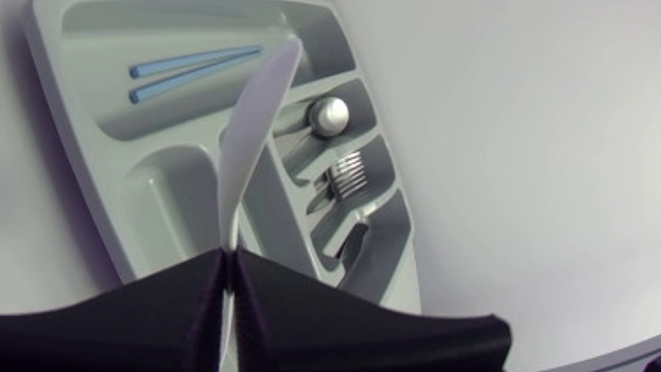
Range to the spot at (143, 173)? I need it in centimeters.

19.3 centimeters

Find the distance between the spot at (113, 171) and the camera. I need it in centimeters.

14.7 centimeters

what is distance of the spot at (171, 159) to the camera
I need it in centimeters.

19.1 centimeters

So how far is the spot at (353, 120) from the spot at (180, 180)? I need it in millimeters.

280 millimeters

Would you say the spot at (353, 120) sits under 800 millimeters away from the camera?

yep

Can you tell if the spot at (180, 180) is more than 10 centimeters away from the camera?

yep

